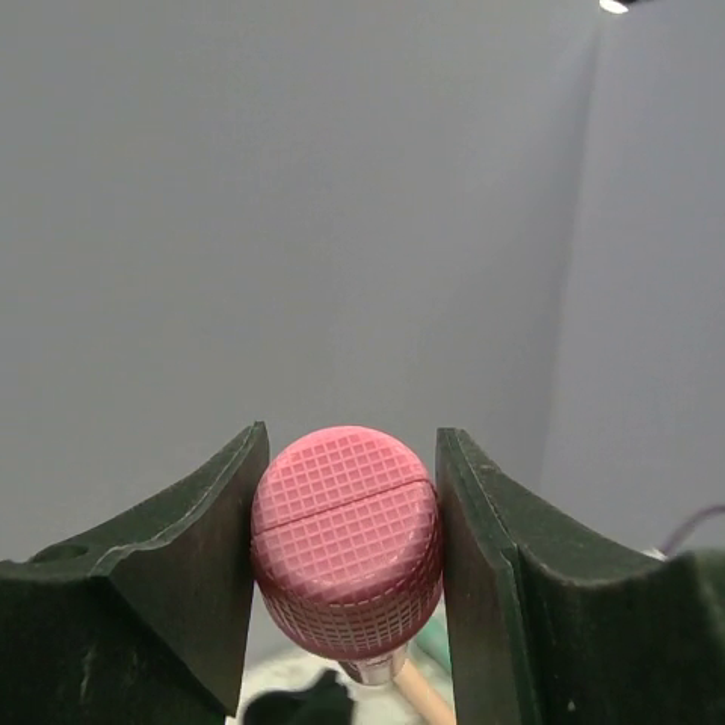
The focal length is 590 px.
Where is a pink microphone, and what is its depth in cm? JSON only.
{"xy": [345, 550], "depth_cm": 11.3}
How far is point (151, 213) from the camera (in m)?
0.607
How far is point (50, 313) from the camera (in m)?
0.578
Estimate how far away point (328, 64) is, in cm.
67.3
